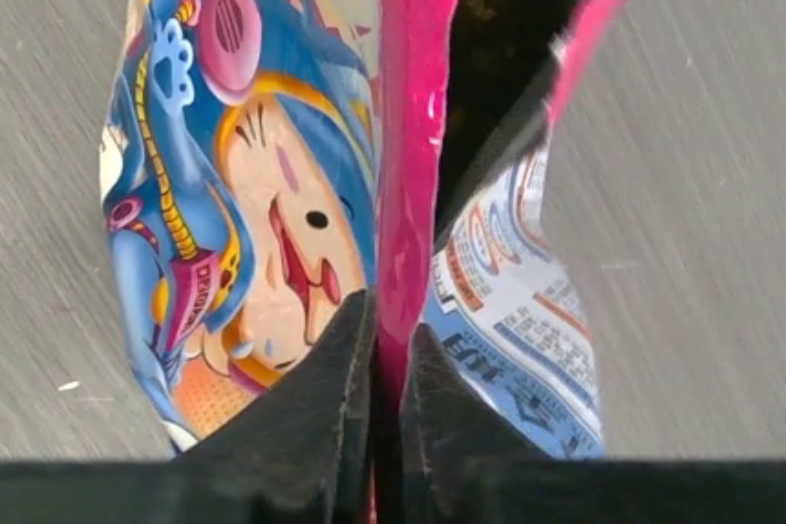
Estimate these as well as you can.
What's the fingertip-to-target distance if the target is the bag at (x=249, y=167) in cm? 7.1 cm.
